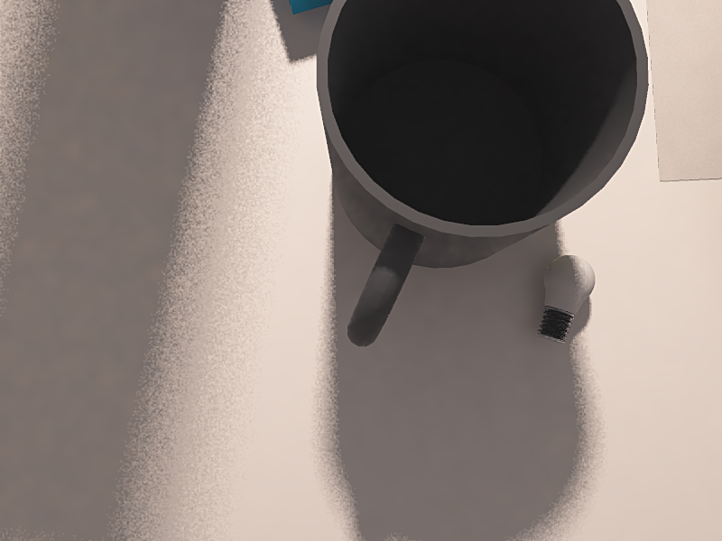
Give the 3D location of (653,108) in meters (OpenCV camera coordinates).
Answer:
(0.120, -0.066, 0.310)

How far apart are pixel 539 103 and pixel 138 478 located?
0.705 feet

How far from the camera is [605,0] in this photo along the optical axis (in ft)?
0.68

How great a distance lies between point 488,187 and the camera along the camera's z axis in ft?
1.00

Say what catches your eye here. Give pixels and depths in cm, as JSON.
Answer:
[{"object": "bulb", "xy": [564, 295], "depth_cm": 28.8}]

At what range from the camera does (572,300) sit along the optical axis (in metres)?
0.29

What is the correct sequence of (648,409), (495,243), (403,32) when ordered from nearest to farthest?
(495,243) < (403,32) < (648,409)

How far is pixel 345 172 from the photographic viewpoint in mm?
210

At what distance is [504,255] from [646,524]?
4.72 inches

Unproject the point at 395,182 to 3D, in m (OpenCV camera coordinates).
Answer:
(0.014, -0.035, 0.304)

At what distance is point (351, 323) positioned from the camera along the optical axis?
0.23 metres

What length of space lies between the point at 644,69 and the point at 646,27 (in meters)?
0.13

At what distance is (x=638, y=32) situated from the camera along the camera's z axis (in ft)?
0.66

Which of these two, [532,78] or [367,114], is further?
[367,114]

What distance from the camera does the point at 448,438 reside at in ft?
0.99

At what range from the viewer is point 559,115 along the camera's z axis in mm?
274

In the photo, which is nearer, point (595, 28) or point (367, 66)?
point (595, 28)

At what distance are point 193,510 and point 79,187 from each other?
13.8cm
